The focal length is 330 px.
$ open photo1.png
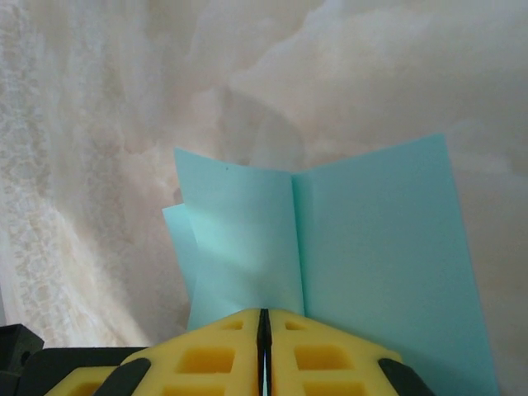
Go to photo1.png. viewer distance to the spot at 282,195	8.6 cm
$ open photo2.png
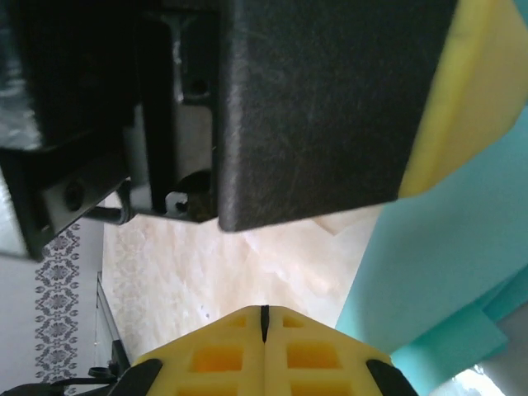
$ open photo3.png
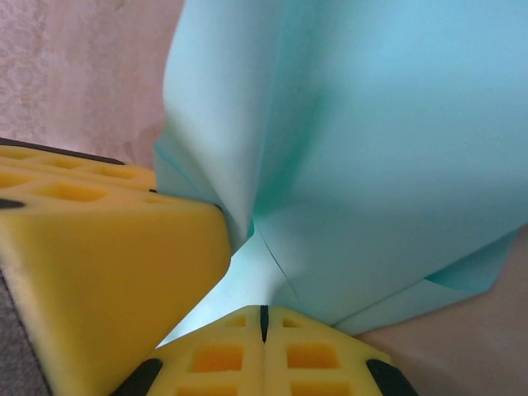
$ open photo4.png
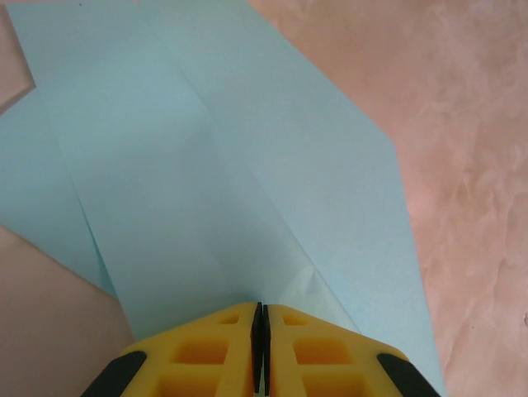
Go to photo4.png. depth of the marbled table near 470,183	13.9 cm
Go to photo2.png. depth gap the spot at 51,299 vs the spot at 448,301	51.5 cm
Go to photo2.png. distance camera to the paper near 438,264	9.5 cm
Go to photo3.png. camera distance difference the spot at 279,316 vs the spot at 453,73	2.3 cm
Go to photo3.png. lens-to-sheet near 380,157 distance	7.1 cm
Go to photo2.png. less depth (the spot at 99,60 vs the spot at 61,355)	the spot at 99,60
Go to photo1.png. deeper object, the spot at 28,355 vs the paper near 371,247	the spot at 28,355
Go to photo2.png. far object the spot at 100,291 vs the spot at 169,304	the spot at 100,291
